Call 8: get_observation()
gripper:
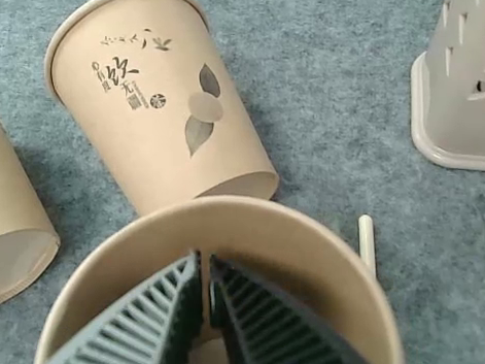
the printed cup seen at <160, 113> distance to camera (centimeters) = 16
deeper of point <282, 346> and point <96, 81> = point <96, 81>
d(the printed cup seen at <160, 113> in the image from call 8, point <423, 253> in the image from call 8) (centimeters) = 12
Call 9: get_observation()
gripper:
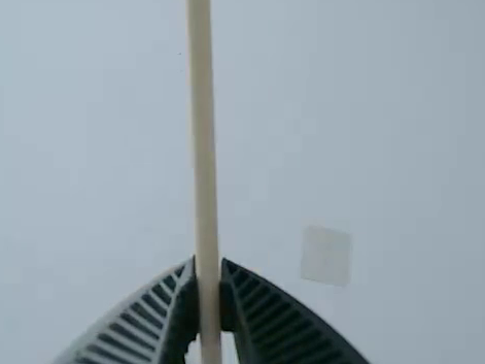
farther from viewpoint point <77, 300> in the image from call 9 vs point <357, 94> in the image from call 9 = point <357, 94> in the image from call 9
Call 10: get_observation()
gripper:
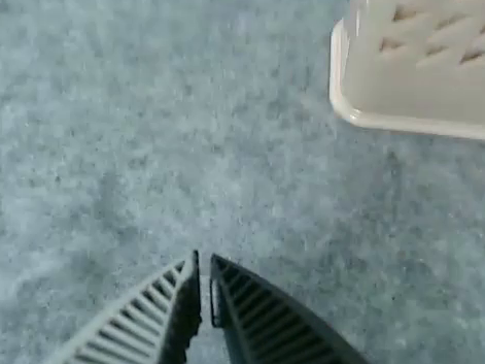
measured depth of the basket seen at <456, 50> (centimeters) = 17
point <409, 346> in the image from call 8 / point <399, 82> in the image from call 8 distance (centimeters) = 13
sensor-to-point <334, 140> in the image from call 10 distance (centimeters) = 22
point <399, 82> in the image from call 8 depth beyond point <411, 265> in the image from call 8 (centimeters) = 5
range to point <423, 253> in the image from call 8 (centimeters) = 20
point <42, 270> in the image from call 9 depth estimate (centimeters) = 42
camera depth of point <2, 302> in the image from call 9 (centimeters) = 41
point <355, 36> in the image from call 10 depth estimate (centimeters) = 19
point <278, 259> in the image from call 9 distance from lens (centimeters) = 48
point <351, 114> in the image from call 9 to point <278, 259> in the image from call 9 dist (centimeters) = 18
